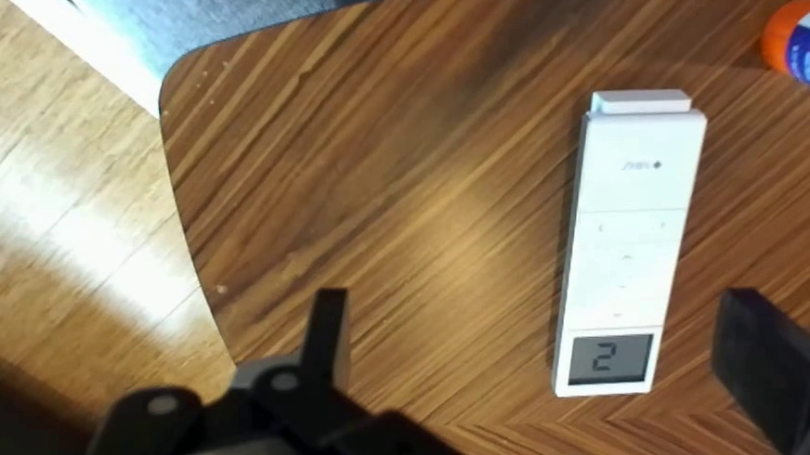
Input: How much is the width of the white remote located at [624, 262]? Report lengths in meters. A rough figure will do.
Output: About 0.05 m across.
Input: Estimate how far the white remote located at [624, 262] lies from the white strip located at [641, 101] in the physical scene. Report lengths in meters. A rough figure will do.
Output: It's about 0.07 m.
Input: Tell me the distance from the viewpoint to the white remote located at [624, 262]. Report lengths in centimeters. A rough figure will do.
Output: Estimated at 27 cm.
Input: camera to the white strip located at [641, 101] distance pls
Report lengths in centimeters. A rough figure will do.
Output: Close to 25 cm.
